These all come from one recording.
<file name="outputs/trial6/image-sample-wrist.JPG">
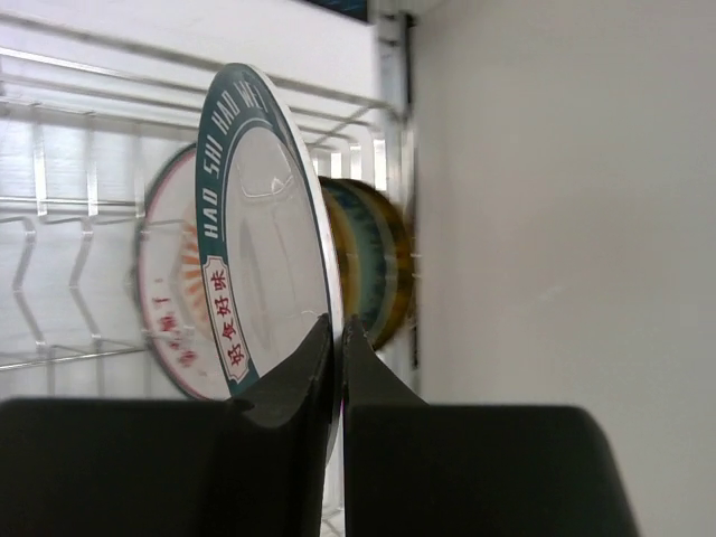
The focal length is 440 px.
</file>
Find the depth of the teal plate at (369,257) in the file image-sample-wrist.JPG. 33.1 centimeters
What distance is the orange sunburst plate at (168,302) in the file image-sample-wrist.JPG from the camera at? 32.9 centimeters
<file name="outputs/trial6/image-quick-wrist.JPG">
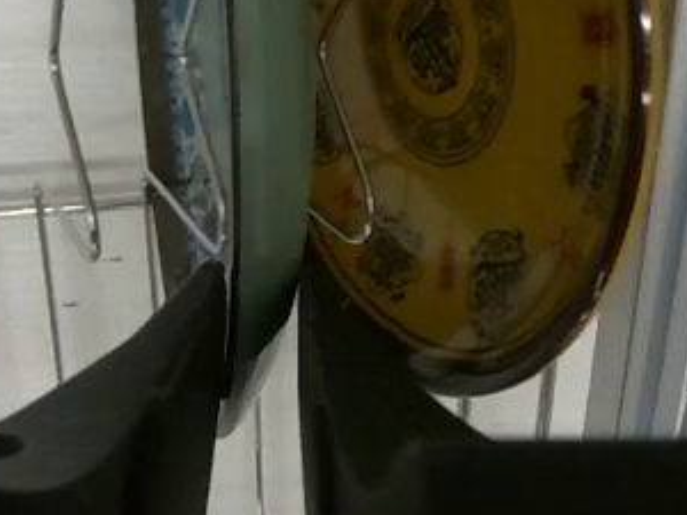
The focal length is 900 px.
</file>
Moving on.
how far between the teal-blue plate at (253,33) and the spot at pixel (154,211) 16.5 centimeters
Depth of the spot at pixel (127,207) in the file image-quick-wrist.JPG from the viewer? 27.8 centimeters
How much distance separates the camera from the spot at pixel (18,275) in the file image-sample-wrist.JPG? 30.2 centimeters
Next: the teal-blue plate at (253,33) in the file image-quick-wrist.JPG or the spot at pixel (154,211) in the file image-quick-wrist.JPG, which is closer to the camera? The teal-blue plate at (253,33) in the file image-quick-wrist.JPG
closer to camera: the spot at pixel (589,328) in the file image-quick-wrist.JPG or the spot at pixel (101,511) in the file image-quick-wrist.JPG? The spot at pixel (101,511) in the file image-quick-wrist.JPG
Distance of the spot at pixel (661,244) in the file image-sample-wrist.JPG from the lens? 35.3 centimeters
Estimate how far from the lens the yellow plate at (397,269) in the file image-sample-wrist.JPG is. 33.0 centimeters
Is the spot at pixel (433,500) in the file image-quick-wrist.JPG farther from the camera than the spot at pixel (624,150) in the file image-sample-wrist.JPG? No
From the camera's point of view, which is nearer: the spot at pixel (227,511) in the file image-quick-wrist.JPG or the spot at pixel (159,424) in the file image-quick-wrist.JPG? The spot at pixel (159,424) in the file image-quick-wrist.JPG
